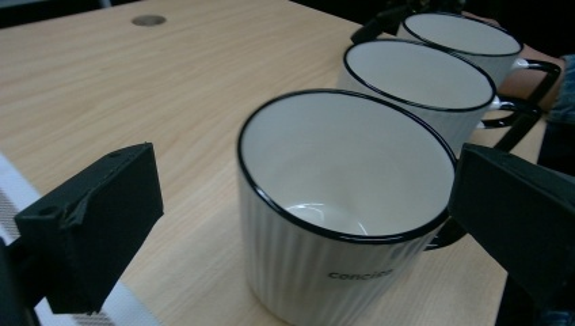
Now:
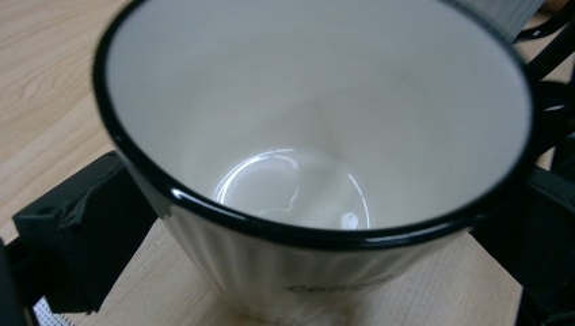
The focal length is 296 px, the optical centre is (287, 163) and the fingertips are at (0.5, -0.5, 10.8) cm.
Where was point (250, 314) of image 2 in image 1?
[289, 320]
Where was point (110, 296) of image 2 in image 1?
[184, 304]
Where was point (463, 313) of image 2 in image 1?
out of view
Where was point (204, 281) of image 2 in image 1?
[252, 297]
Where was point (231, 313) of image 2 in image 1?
[274, 320]
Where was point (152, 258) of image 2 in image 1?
[214, 278]
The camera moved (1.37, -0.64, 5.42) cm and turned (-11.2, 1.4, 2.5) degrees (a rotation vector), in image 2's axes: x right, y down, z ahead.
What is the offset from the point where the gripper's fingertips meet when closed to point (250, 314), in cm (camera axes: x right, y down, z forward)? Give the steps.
Match in image 1: (289, 320)
Lens distortion: small
With the camera's turn undone = (289, 320) rotated by (11.2, -1.4, -2.5) degrees = (287, 252)
Disparity in y = 252 - 314 = -62 px
Pixels from centre = 252 - 163 = 89 px
Depth = (focal length × move down - pixels from centre × move ahead) / disparity = (296 × (-0.64) - 89 × 5.42) / (-62) = (-189.44 - 482.38) / (-62) = -671.82 / (-62) = 10.8 cm
Right of the camera = (x - centre x) × depth / focal length = (250 - 287) × 10.8 / 296 = -1.4 cm
Down from the camera = (y - centre y) × depth / focal length = (314 - 163) × 10.8 / 296 = 5.5 cm
Offset = (right, down, depth) - fingertips = (-1.4, 5.5, 10.8) - (0.5, -0.5, 10.8) = (-1.9, 6.0, 0.0) cm
Between the fingers? no
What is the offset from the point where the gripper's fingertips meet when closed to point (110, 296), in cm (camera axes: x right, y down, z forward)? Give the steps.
Match in image 1: (184, 304)
Lens distortion: small
With the camera's turn undone = (184, 304) rotated by (11.2, -1.4, -2.5) degrees = (188, 243)
Disparity in x = 188 - 110 = 78 px
Pixels from centre = 188 - 287 = -99 px
Depth = (focal length × move right - pixels from centre × move ahead) / disparity = (296 × 1.37 - (-99) × 5.42) / 78 = (405.52 - (-536.58)) / 78 = 942.1 / 78 = 12.1 cm
Right of the camera = (x - centre x) × depth / focal length = (110 - 287) × 12.1 / 296 = -7.2 cm
Down from the camera = (y - centre y) × depth / focal length = (296 - 163) × 12.1 / 296 = 5.4 cm
Offset = (right, down, depth) - fingertips = (-7.2, 5.4, 12.1) - (0.5, -0.5, 10.8) = (-7.7, 5.9, 1.3) cm
Between the fingers? no
